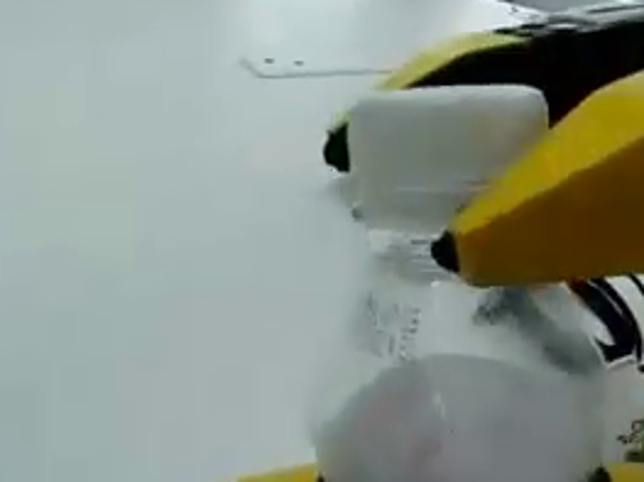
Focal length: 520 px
<question>How far from the camera would you say the point at (495, 179) is?</question>
<answer>7.1 centimetres</answer>
<question>distance camera the point at (265, 429)</question>
<answer>20.6 centimetres</answer>
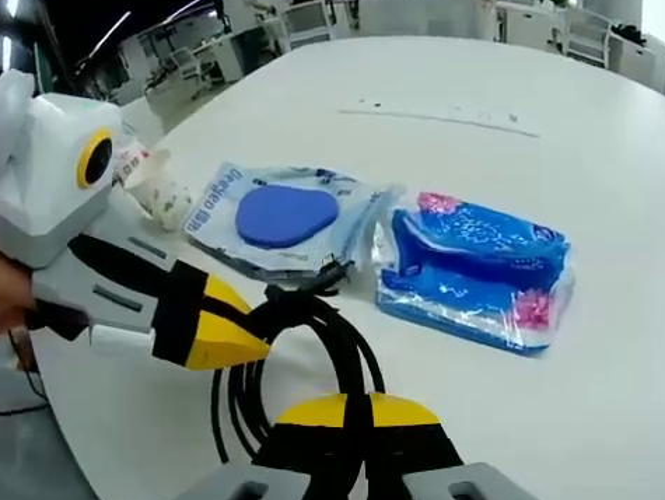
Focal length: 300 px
<question>How far from the camera would you say the point at (395, 25) is?</question>
<answer>206.2 centimetres</answer>
<question>distance camera the point at (312, 223)</question>
<answer>25.2 centimetres</answer>
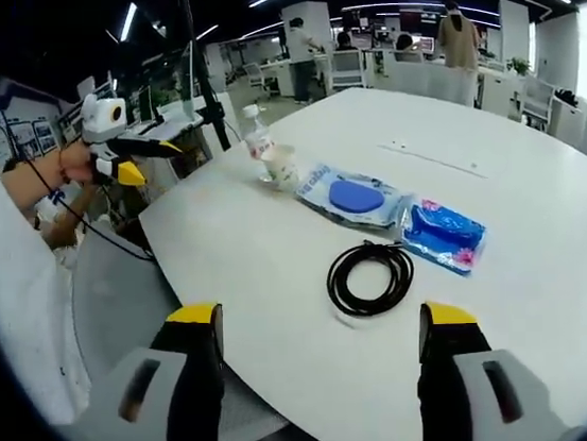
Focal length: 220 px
<question>How far from the camera would you say the point at (431, 45) is?</question>
<answer>198.2 centimetres</answer>
<question>distance camera the point at (451, 317)</question>
<answer>7.3 centimetres</answer>
